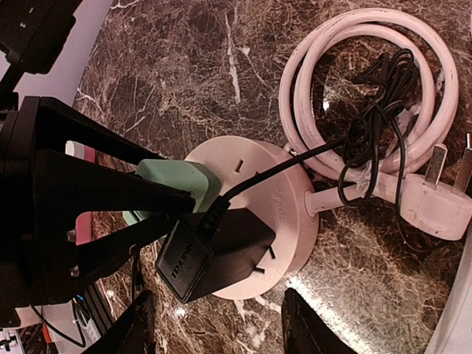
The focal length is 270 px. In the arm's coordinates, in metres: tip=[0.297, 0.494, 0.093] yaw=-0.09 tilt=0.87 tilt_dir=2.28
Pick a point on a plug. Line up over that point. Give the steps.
Plug: at (437, 208)
Where the gripper would land: (277, 275)
Gap right in the image ~ 0.077 m
Gap up in the image ~ 0.032 m
Image right, in the arm's axes = (cos(yaw), sin(yaw)) = (cos(-0.09), sin(-0.09)) = (0.996, -0.090)
Image up, in the arm's axes = (-sin(yaw), cos(yaw)) = (0.090, 0.996)
Move = gap right * image right + gap up * image up = 0.077 * (0.996, -0.090) + 0.032 * (0.090, 0.996) = (0.080, 0.025) m
Goal = tip + move = (0.297, 0.494) + (0.080, 0.025) = (0.377, 0.519) m
Distance to move = sqrt(0.080**2 + 0.025**2) = 0.084 m
Lined up before the move (within 0.02 m)? 0.084 >= 0.02, so no
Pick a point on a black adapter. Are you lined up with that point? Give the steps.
Black adapter: at (197, 265)
Where the gripper would land: (277, 275)
Gap right in the image ~ -0.011 m
Gap up in the image ~ 0.013 m
Image right, in the arm's axes = (cos(yaw), sin(yaw)) = (cos(-0.09), sin(-0.09)) = (0.996, -0.090)
Image up, in the arm's axes = (-sin(yaw), cos(yaw)) = (0.090, 0.996)
Move = gap right * image right + gap up * image up = -0.011 * (0.996, -0.090) + 0.013 * (0.090, 0.996) = (-0.010, 0.014) m
Goal = tip + move = (0.297, 0.494) + (-0.010, 0.014) = (0.287, 0.508) m
Distance to move = sqrt((-0.010)**2 + 0.014**2) = 0.017 m
Lined up (within 0.02 m)? 0.017 < 0.02, so yes
